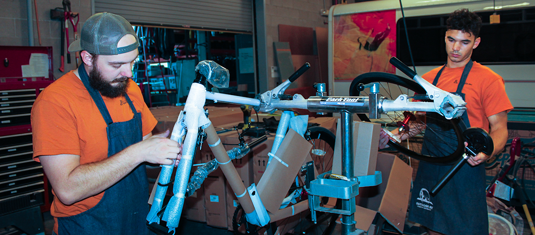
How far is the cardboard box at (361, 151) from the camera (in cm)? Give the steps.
Opposite edges: (362, 121), (355, 176)
Real size: about 24.9 cm
Apparent size = sqrt((362 - 355)^2 + (176 - 121)^2) = 55 px
Focal length: about 350 px
Depth = focal length * real size / apparent size = 350 * 24.9 / 55 = 158.5 cm
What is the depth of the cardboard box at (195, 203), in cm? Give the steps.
Opposite edges: (201, 185), (204, 222)
Real size: about 35.3 cm
Apparent size = sqrt((204 - 201)^2 + (222 - 185)^2) = 37 px
Depth = focal length * real size / apparent size = 350 * 35.3 / 37 = 333.9 cm
